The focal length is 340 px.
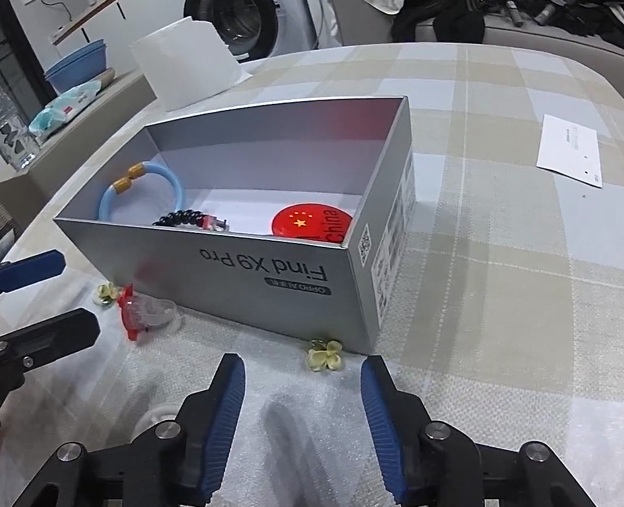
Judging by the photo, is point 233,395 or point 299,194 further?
point 299,194

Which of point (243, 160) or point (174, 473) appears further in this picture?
point (243, 160)

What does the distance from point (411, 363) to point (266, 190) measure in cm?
14.5

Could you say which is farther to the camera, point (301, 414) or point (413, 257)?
point (413, 257)

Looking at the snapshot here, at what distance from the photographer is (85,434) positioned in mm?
132

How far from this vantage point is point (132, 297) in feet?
0.532

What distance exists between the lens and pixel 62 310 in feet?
0.664

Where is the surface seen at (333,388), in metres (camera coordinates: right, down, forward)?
(0.009, 0.053, 0.128)

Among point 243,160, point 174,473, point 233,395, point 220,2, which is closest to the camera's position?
point 174,473

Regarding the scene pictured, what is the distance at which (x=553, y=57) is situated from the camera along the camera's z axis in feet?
1.041

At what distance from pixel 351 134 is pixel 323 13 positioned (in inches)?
50.32

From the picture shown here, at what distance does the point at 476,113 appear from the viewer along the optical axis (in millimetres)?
243

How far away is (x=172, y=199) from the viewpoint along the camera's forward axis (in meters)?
0.243

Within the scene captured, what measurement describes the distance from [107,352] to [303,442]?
0.412 ft

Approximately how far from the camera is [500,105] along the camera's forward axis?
247mm

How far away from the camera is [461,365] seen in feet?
0.396

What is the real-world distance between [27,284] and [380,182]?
23.3 centimetres

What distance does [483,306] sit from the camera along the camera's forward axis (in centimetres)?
13.5

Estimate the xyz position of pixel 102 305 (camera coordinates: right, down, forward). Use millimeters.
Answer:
(-136, 32, 191)

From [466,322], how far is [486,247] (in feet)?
0.149

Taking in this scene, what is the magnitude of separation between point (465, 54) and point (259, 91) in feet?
0.850

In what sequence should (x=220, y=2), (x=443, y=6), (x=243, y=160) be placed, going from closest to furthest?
(x=243, y=160)
(x=443, y=6)
(x=220, y=2)

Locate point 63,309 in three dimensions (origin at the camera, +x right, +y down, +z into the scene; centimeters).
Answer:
(-18.3, 3.8, 20.3)
